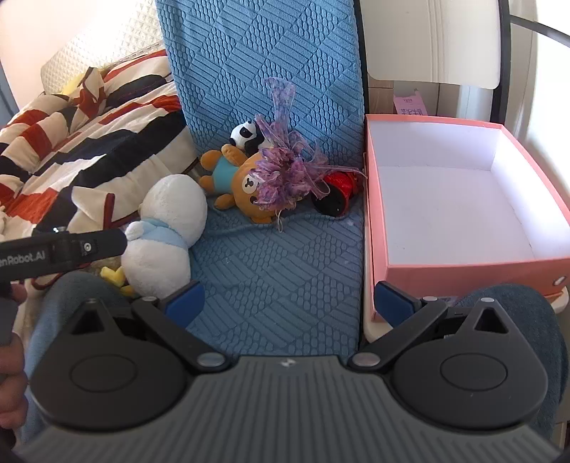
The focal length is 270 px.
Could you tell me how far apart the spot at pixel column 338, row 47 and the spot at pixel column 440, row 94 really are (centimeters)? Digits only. 101.5
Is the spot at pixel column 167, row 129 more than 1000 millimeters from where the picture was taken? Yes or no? no
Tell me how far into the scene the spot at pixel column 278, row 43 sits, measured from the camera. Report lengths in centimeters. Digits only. 34.3
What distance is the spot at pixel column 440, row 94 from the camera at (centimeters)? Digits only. 101.1
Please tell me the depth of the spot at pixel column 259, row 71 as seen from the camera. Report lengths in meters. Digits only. 0.380
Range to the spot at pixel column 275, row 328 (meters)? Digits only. 0.331
